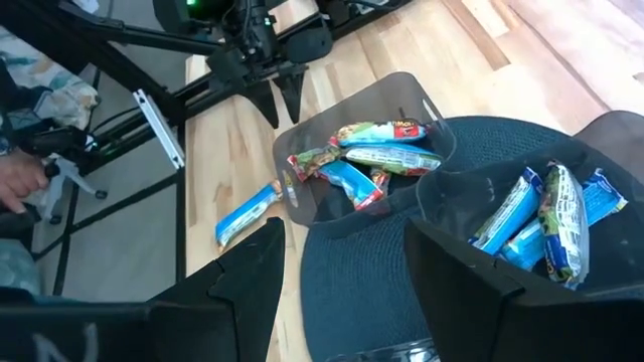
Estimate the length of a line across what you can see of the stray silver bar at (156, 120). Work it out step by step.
Physical size ≈ 15.3 cm
Opposite edges: (138, 89), (183, 166)
Apparent size = √((183 - 138)² + (166 - 89)²) = 89 px
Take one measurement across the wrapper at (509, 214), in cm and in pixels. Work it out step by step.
Physical size ≈ 2.5 cm
Opposite edges: (501, 207), (522, 224)
Apparent size = √((522 - 501)² + (224 - 207)²) = 27 px
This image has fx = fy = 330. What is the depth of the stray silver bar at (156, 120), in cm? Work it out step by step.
Depth = focal length · physical size / apparent size = 330 · 15.3 / 89 = 56.7 cm
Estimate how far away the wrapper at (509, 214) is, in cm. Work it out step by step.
Depth = focal length · physical size / apparent size = 330 · 2.5 / 27 = 30.6 cm
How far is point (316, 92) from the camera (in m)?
0.548
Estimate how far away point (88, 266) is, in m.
1.861
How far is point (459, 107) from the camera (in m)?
0.430
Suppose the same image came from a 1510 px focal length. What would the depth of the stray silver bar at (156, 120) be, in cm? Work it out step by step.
Depth = focal length · physical size / apparent size = 1510 · 15.3 / 89 = 259.6 cm
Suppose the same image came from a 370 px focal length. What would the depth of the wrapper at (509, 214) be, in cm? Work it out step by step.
Depth = focal length · physical size / apparent size = 370 · 2.5 / 27 = 34.3 cm
